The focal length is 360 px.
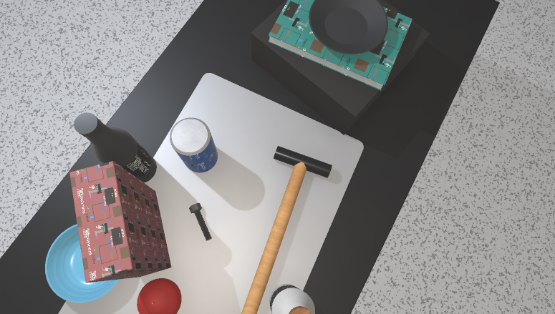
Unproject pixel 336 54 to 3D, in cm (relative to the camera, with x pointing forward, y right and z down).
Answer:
(64.9, 10.5, -18.5)

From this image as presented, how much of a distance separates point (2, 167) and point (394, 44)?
150.0 centimetres

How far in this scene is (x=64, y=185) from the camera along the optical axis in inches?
26.56

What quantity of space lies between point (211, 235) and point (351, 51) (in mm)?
413

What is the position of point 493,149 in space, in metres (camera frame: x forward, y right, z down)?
(1.526, 0.907, -0.030)

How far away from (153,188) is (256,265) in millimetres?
240

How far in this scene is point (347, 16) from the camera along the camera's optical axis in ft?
2.19

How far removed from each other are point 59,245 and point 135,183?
202mm

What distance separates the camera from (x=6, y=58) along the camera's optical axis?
5.024ft

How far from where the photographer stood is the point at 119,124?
715 millimetres

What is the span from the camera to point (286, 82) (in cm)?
73.1

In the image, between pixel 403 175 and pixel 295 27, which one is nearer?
pixel 295 27

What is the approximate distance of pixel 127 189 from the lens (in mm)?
509

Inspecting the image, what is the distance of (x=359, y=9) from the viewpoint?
672 millimetres

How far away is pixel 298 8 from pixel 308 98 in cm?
16.8

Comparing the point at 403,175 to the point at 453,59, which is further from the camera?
the point at 453,59

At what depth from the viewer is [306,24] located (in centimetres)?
66.3

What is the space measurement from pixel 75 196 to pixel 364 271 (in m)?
0.49

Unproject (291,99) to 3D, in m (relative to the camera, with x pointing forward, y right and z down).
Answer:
(0.749, 0.028, -0.120)

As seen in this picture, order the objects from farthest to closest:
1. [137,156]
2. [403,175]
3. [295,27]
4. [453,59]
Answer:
[453,59] > [403,175] > [295,27] > [137,156]

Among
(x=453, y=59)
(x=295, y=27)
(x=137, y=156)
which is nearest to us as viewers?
(x=137, y=156)

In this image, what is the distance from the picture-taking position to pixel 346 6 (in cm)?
67.3
